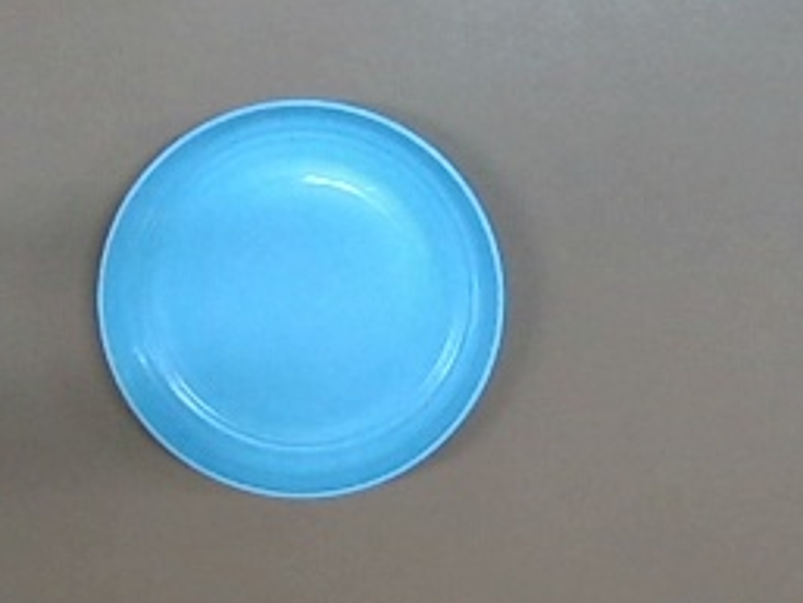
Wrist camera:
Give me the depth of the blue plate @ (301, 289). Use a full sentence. From the lens, the blue plate @ (301, 289) is about 60.5 cm away.
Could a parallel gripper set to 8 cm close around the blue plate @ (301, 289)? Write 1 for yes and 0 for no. 0
